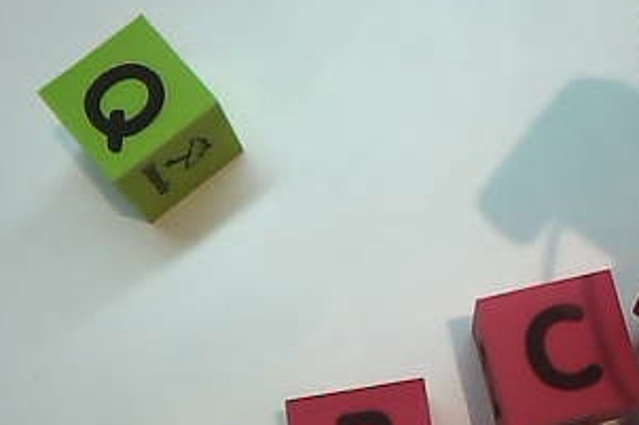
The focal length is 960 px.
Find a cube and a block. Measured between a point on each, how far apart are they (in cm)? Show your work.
Cube: at (553, 341), depth ≈ 34.5 cm
Block: at (134, 104), depth ≈ 37.5 cm
Gap across the image ≈ 18.3 cm
Depth gap = 37.5 - 34.5 = 3.0 cm
Total distance = √(gap across the image² + depth gap²) = √(18.3² + 3.0²) = 18.5 cm
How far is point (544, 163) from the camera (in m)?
0.416
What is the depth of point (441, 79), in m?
0.428
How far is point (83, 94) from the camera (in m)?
0.377
